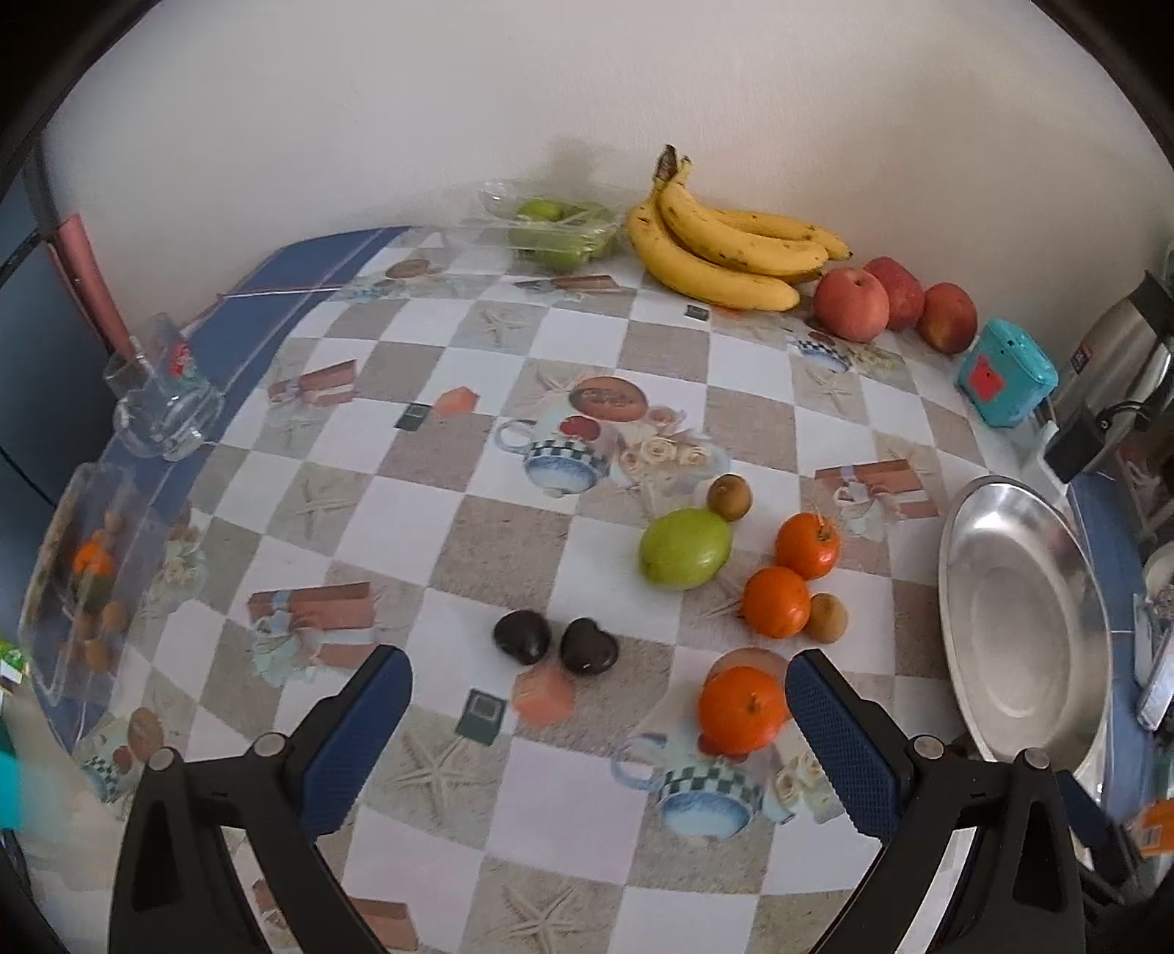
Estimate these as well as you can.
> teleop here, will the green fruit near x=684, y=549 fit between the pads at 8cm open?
yes
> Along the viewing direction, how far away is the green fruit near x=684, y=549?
20.8cm
